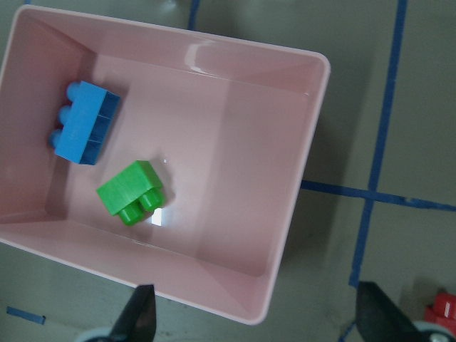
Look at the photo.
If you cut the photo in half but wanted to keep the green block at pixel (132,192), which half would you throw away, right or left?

right

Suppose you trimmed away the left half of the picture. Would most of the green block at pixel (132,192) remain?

no

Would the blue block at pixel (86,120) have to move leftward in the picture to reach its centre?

no

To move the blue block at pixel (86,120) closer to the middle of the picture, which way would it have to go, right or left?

right

